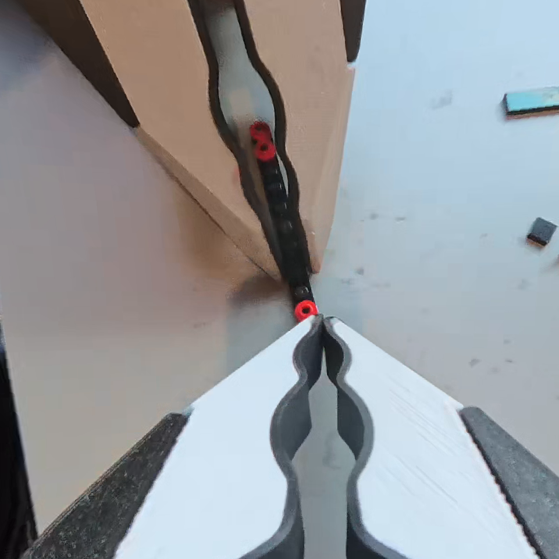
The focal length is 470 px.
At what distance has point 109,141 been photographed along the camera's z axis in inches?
8.17

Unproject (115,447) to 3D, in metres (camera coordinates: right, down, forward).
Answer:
(-0.057, 0.061, 0.164)

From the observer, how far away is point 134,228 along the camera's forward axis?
7.60 inches

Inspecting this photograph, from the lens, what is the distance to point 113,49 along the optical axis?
138 millimetres

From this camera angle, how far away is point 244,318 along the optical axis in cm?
17.5

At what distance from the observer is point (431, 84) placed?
0.198 meters

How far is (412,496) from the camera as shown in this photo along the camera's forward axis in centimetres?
7.0

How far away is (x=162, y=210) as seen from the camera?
0.194 meters

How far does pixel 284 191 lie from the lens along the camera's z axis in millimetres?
185

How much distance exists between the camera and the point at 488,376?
15.5 centimetres
